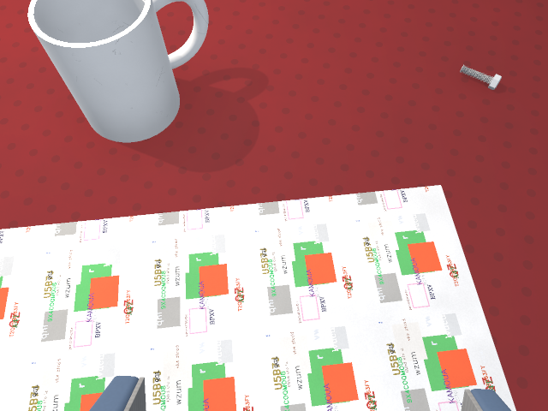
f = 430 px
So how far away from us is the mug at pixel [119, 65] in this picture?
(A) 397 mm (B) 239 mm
B
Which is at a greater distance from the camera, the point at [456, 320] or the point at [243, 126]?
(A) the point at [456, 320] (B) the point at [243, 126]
B
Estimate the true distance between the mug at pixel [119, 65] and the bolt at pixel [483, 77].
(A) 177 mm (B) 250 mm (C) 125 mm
B
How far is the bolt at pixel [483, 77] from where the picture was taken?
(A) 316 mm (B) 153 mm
A
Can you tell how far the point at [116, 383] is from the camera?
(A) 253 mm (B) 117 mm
B
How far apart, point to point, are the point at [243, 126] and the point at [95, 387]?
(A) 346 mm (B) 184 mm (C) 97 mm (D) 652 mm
B
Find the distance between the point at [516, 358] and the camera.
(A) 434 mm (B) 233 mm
B
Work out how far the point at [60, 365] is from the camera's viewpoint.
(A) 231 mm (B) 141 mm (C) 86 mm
A
